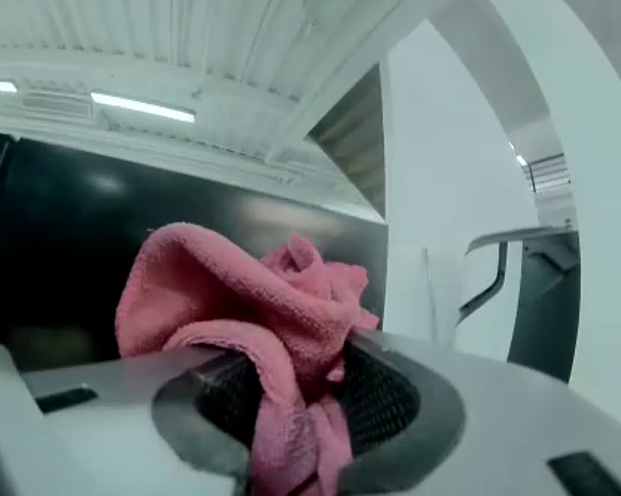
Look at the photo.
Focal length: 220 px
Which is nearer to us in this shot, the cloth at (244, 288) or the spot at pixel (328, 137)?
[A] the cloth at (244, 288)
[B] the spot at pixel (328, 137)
A
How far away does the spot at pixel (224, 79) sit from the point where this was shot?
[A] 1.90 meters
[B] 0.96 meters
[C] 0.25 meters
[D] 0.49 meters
A
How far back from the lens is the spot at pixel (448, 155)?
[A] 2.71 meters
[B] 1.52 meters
B
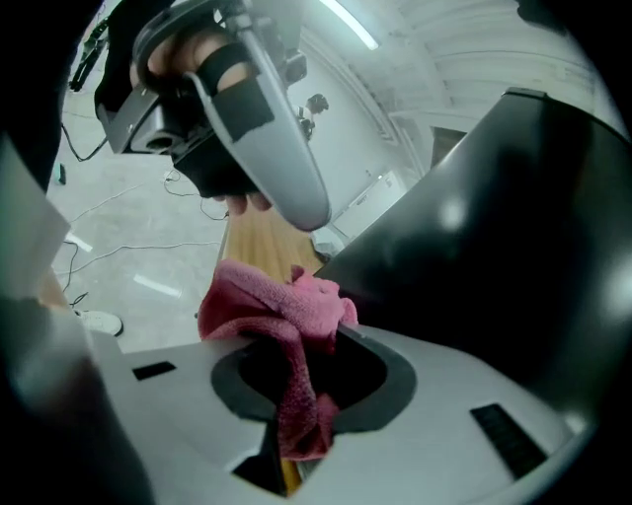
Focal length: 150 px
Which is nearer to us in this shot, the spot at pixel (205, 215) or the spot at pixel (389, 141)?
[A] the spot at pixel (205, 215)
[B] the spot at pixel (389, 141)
A
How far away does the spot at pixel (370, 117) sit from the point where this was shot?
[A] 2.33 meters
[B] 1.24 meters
A
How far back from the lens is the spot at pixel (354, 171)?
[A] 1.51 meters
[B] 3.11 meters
B
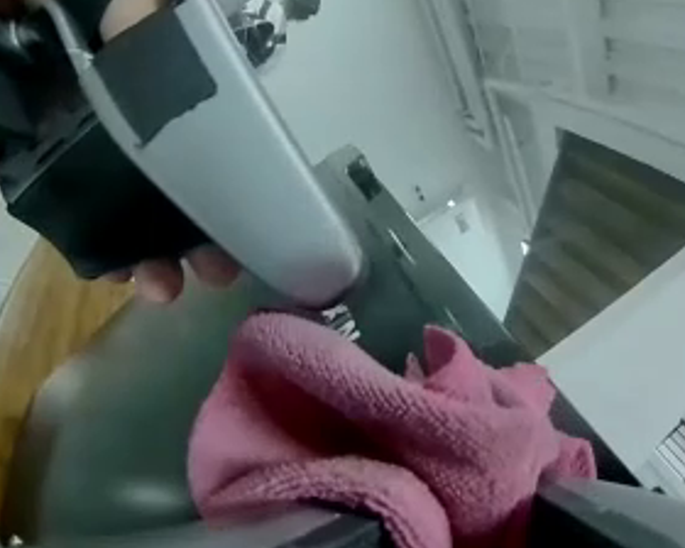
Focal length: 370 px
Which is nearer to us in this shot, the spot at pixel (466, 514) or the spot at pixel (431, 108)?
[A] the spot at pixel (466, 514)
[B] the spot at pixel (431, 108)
A
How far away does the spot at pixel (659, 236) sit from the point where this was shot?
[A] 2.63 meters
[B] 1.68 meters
B
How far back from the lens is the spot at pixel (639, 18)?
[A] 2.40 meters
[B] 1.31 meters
B
